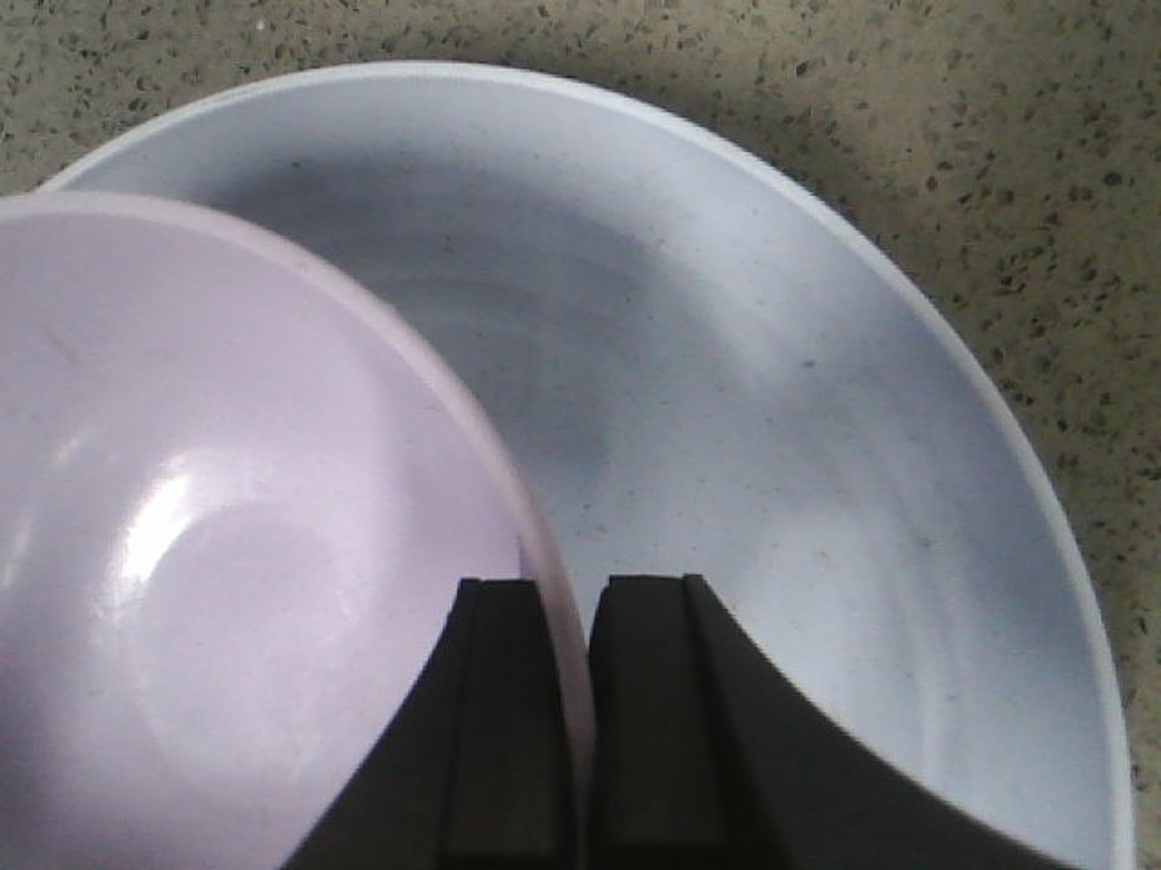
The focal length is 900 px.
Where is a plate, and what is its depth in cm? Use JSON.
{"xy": [728, 397], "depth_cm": 16.3}
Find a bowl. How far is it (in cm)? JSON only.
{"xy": [256, 484], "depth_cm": 16.5}
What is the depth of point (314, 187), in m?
0.167
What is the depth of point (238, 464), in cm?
16.4
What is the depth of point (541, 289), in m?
0.170
